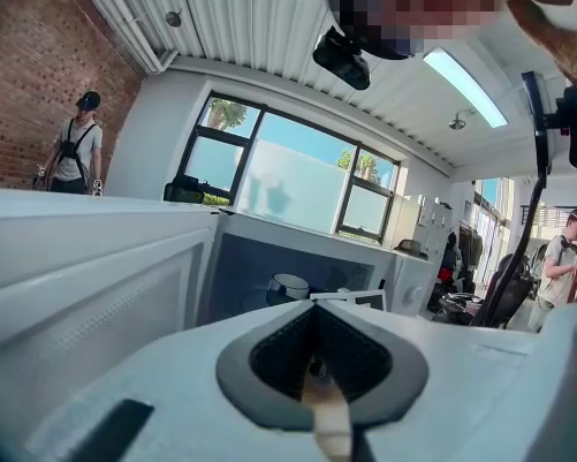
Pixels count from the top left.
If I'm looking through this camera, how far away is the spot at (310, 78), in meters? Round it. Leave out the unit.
1.91

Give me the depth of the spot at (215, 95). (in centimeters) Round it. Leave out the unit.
236

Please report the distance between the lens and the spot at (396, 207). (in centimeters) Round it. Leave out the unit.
266

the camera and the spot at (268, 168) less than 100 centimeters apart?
Nope

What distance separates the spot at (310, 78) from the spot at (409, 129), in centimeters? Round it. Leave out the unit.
178

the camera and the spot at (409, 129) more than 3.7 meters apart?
Nope

